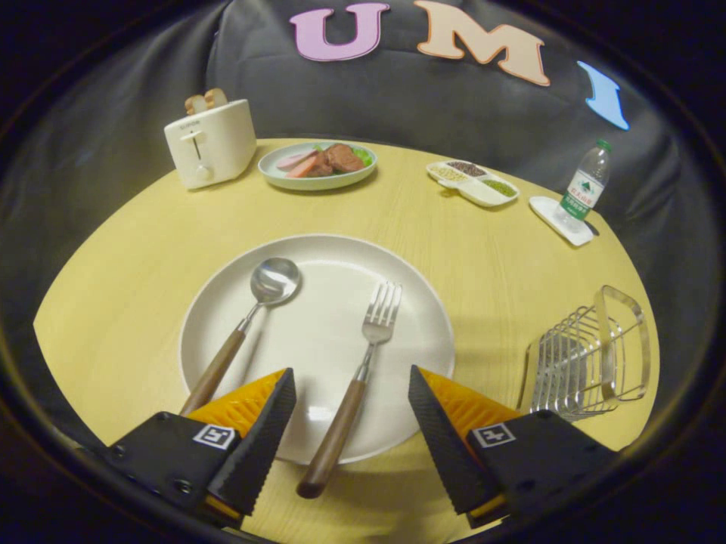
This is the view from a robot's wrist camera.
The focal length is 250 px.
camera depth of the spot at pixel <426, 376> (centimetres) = 13
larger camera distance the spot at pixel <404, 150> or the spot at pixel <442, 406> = spot at pixel <404, 150>
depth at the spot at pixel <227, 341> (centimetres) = 15
